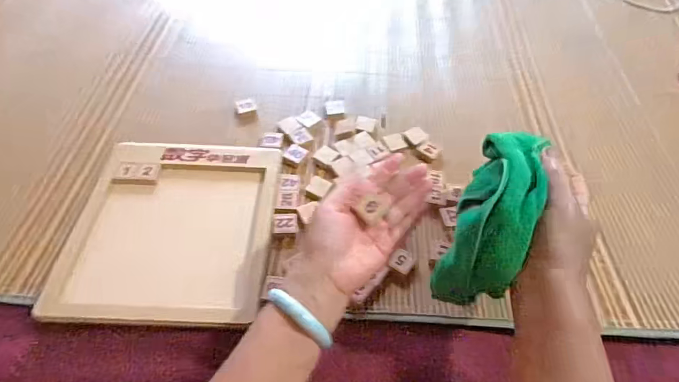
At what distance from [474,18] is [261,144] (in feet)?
1.783

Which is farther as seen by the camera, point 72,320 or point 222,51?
point 222,51

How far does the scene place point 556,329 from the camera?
0.328 metres

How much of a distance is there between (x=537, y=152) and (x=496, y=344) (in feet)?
0.626

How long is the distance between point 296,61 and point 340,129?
0.246 metres

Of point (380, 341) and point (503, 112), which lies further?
point (503, 112)

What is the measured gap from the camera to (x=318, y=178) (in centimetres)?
57.0

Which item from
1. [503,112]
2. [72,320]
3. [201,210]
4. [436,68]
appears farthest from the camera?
[436,68]

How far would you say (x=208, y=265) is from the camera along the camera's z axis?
0.487 m

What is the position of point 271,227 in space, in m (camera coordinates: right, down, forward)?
(-0.083, 0.044, 0.513)

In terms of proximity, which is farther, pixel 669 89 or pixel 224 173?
pixel 669 89

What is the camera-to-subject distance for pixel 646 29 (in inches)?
32.21

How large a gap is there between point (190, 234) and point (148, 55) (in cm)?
39.2

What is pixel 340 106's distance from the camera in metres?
0.646

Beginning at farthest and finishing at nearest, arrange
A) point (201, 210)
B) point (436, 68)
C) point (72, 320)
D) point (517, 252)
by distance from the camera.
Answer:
point (436, 68) → point (201, 210) → point (72, 320) → point (517, 252)

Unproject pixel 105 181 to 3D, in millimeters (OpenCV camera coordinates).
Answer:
(-303, -13, 541)

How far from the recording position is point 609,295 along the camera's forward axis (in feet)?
1.534

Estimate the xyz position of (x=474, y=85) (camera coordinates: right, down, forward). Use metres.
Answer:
(0.233, -0.183, 0.723)

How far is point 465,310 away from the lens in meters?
0.440

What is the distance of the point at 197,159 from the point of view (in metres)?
0.573

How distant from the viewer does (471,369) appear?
1.370 feet

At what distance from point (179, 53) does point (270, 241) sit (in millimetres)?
440

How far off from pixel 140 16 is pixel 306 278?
2.240ft
